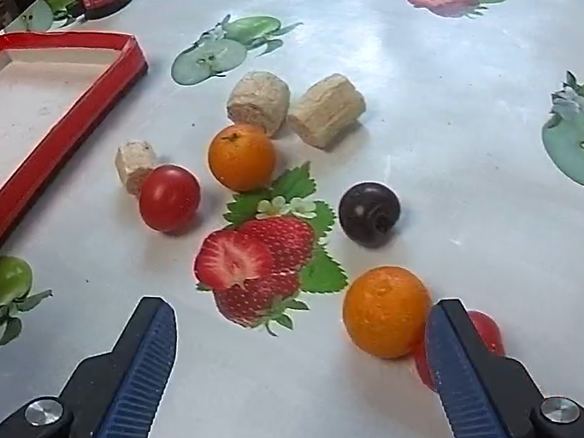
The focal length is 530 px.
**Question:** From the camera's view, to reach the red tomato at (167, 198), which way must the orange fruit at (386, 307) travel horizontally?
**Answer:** Left

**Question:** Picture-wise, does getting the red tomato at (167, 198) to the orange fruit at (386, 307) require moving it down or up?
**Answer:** Down

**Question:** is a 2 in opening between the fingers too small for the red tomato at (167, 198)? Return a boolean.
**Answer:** False

